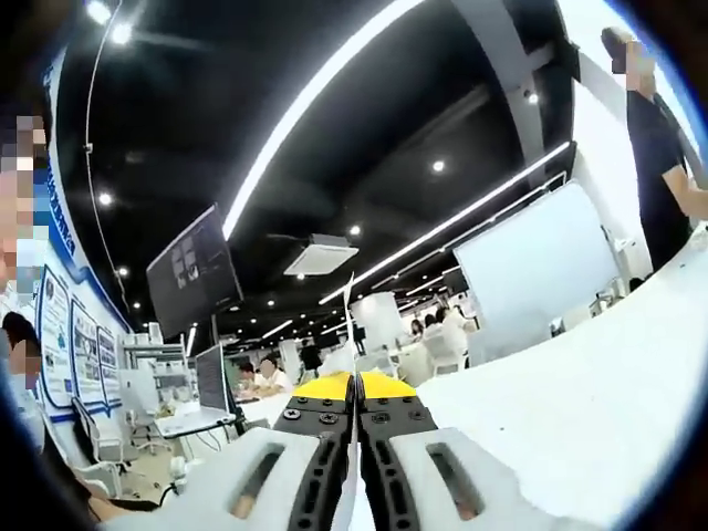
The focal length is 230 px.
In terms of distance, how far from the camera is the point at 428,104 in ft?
6.17

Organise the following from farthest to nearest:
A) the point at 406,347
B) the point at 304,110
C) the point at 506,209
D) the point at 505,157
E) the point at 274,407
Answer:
the point at 506,209 > the point at 406,347 > the point at 505,157 > the point at 274,407 > the point at 304,110

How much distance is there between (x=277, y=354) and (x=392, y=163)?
17.272 feet

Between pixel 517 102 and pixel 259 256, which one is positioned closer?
pixel 517 102

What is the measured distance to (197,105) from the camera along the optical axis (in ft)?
4.14

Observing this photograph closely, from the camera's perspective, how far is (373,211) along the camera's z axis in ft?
11.21

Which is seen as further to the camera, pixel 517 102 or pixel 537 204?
pixel 517 102

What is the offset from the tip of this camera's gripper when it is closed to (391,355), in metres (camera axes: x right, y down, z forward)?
(0.596, 1.388, 3.533)

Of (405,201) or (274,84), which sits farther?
(405,201)

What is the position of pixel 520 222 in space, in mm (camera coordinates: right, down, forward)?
(905, -251, 1022)

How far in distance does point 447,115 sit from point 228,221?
267.5 cm

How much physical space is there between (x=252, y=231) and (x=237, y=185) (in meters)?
0.90

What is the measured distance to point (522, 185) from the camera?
12.074ft

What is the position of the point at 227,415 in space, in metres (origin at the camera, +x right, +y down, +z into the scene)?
(-0.399, 0.460, 0.545)

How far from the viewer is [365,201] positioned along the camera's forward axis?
3.16 metres

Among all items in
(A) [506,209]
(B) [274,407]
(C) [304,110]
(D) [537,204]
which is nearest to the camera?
(D) [537,204]

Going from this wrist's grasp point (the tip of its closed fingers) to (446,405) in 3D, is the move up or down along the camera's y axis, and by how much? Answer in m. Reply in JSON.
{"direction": "down", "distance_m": 0.374}

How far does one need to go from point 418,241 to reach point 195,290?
4189mm

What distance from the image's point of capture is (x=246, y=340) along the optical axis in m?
5.54

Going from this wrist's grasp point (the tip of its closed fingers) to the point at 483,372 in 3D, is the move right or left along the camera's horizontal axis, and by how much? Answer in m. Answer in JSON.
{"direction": "right", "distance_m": 0.507}

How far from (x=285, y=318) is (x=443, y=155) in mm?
4940

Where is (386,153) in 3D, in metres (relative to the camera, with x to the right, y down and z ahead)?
(0.370, -1.330, 2.436)

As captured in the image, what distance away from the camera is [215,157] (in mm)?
1822

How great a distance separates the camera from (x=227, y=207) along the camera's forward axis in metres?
2.44

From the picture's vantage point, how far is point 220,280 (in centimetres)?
69.2

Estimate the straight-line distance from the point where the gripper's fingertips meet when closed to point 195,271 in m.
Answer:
0.84

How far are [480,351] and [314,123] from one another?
2.22m
